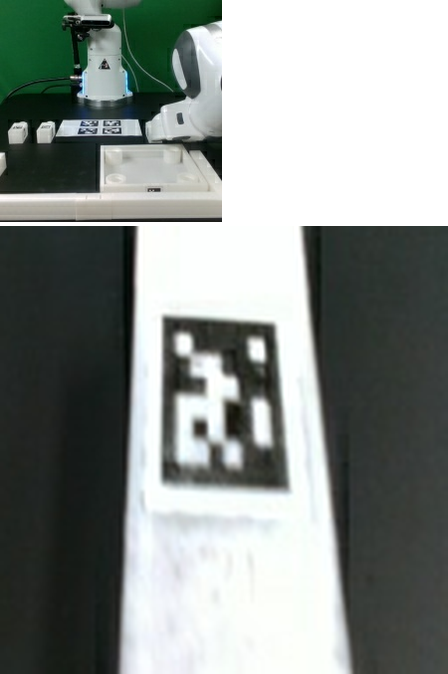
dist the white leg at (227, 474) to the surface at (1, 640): 4.9 cm
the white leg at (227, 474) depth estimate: 8.0 cm
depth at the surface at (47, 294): 13.0 cm
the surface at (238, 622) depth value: 7.2 cm
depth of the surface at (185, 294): 9.2 cm
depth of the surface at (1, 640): 10.0 cm
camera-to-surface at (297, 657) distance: 7.1 cm
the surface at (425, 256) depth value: 15.0 cm
